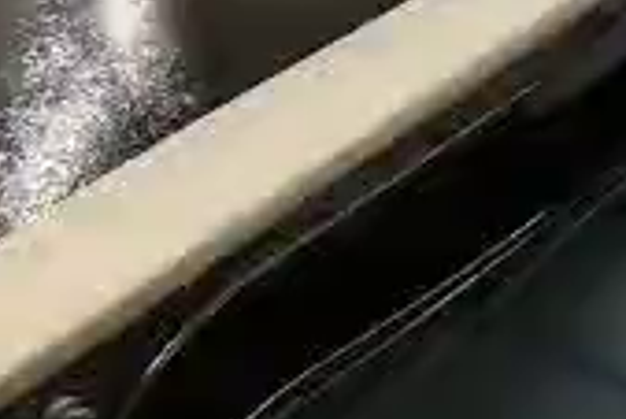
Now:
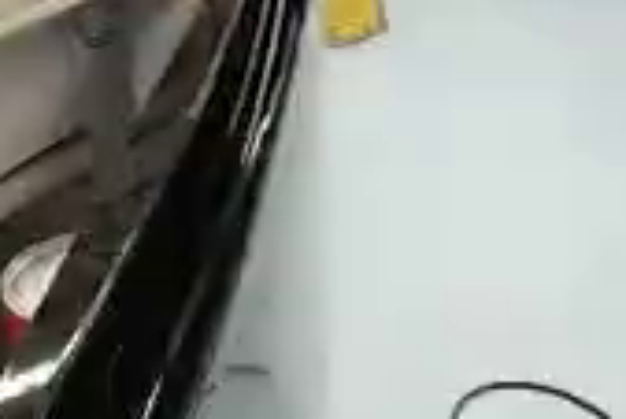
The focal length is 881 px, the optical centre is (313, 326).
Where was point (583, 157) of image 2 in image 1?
out of view
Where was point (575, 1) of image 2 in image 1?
out of view
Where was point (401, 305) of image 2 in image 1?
out of view
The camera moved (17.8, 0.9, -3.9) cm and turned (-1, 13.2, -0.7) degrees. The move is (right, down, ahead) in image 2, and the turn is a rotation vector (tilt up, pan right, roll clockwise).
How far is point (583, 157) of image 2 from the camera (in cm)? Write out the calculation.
In image 1: out of view, so can't triangulate
Depth by eye ~ 185.4 cm
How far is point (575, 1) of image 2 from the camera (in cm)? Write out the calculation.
In image 1: out of view, so can't triangulate
Depth by eye ~ 251.9 cm
